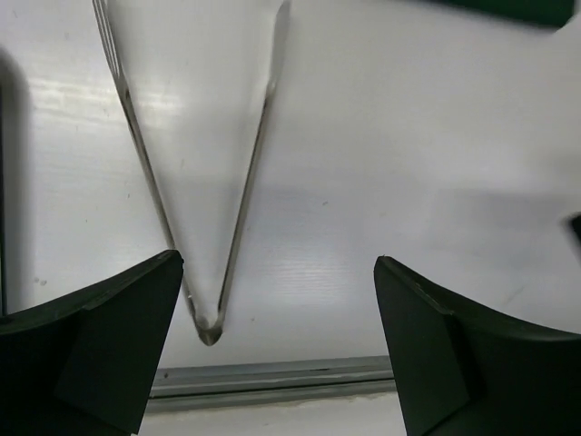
(1) Work out how far the surface at [273, 120] is from the camera's viewpoint. Reply in plain English.
Solution: The surface at [273, 120] has a depth from the camera of 28.8 cm.
(2) Work out how far the surface at [449, 84] is from the camera's viewpoint. Reply in plain English.
Solution: The surface at [449, 84] has a depth from the camera of 32.2 cm.
(3) Work out how far the surface at [405, 357] is from the camera's viewpoint. Reply in plain English.
Solution: The surface at [405, 357] has a depth from the camera of 11.0 cm.
(4) Work out how far the surface at [242, 244] is from the camera's viewpoint. Reply in plain English.
Solution: The surface at [242, 244] has a depth from the camera of 30.8 cm.
